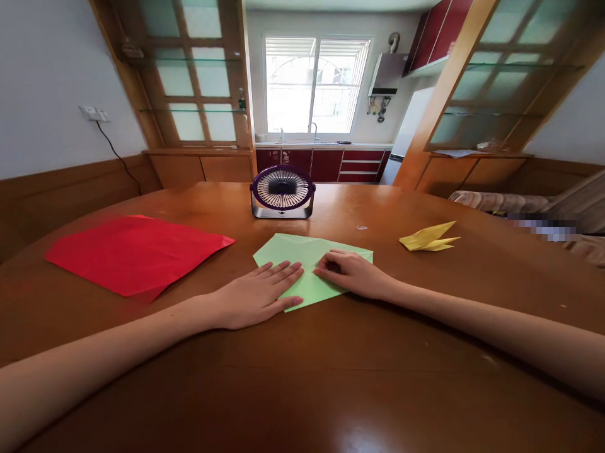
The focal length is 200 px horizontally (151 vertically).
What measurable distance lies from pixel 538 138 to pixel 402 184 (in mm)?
1224

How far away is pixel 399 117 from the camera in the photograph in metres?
3.223

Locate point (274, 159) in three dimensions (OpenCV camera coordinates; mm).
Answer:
(-990, -3038, 6882)

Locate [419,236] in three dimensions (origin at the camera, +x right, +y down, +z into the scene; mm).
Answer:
(236, 29, 436)

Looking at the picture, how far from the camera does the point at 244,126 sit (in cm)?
156.8

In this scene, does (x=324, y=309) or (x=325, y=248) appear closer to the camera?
(x=324, y=309)

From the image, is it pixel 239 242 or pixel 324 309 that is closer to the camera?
pixel 324 309

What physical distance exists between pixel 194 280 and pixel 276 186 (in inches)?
13.22

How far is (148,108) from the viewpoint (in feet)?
4.813

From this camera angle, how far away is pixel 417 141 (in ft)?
6.126

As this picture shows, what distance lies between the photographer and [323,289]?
0.306 m

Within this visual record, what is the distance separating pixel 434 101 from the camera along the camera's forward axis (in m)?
1.658

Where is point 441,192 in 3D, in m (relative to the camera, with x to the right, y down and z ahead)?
(1.227, -0.396, 1.933)

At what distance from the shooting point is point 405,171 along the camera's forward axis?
6.420 feet

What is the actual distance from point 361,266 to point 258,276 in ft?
0.505

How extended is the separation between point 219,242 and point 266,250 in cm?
10.0

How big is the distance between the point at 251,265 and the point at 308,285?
4.33 inches

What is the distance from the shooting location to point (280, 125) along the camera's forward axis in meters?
3.262

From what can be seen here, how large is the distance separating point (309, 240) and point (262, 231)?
11.3 centimetres

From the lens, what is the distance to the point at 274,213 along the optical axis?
55.4 centimetres
